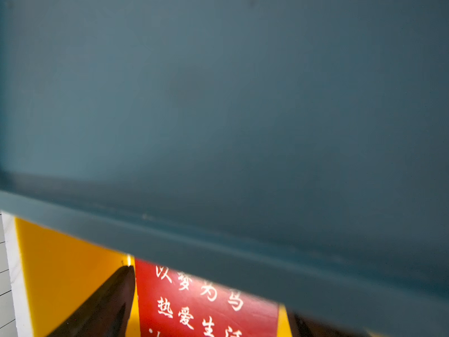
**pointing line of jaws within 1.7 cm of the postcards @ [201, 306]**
Nope.

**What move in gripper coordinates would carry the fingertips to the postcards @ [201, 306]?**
0.5 cm to the left, 4.0 cm down, 0.9 cm forward.

